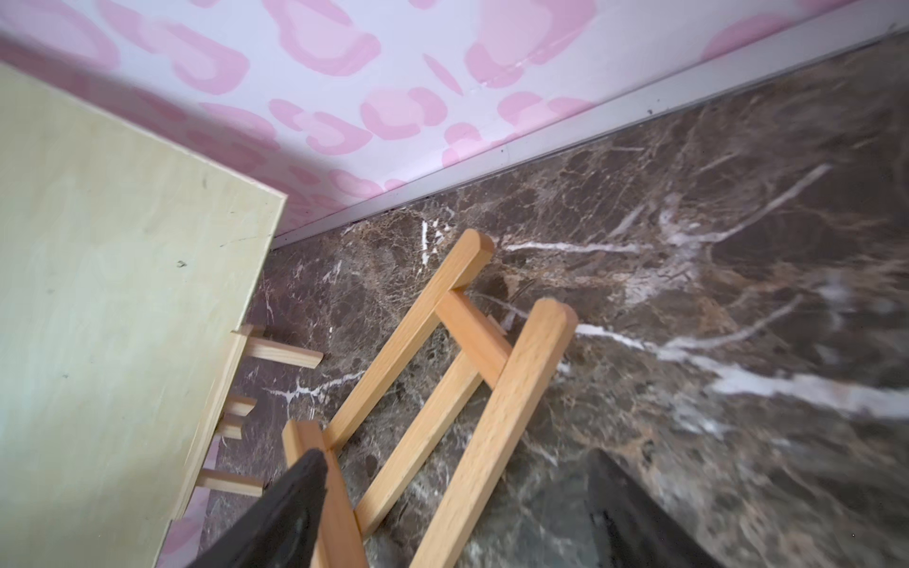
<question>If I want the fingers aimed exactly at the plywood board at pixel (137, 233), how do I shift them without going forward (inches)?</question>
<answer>Left 10.3 inches, up 0.3 inches</answer>
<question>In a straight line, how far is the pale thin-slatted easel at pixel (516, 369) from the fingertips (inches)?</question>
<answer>2.7 inches</answer>
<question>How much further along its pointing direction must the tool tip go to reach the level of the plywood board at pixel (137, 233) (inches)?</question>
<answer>7.4 inches</answer>
